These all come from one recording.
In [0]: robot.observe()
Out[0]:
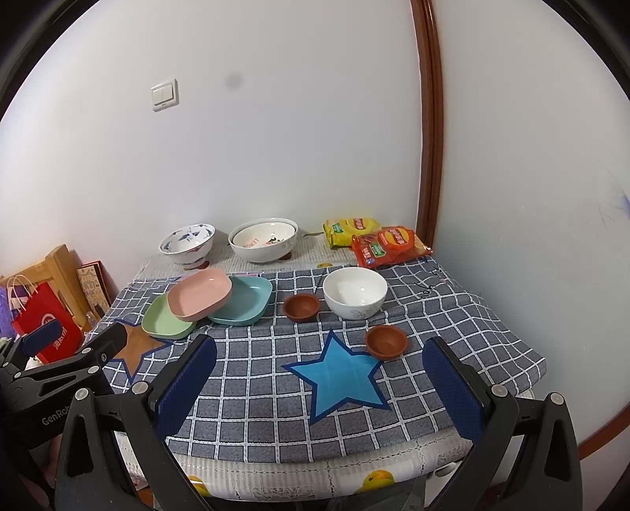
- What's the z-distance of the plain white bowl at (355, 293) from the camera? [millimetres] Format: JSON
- {"estimate_mm": 494}
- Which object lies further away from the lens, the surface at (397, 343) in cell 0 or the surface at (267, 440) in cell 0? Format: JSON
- {"estimate": "surface at (397, 343) in cell 0"}
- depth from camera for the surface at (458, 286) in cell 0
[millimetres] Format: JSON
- {"estimate_mm": 504}
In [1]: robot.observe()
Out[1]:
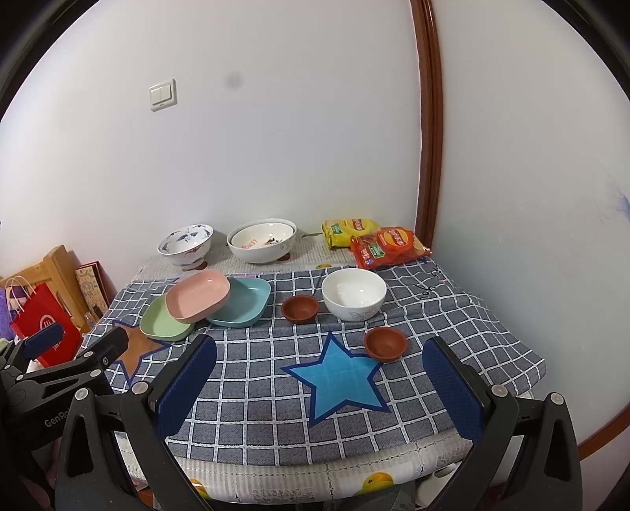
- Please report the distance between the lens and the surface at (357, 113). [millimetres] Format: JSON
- {"estimate_mm": 604}
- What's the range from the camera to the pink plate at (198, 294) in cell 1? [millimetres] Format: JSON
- {"estimate_mm": 487}
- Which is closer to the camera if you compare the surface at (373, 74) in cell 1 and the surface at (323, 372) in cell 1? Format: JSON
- {"estimate": "surface at (323, 372) in cell 1"}
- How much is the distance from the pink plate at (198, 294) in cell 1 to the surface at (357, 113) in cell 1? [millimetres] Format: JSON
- {"estimate_mm": 649}
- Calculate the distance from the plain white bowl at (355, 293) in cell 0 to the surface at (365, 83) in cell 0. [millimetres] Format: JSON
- {"estimate_mm": 602}
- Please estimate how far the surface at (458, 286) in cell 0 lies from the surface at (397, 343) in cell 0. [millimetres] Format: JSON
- {"estimate_mm": 247}
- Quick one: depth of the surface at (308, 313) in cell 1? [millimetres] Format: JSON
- {"estimate_mm": 458}
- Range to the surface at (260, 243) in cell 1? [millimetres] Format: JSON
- {"estimate_mm": 712}
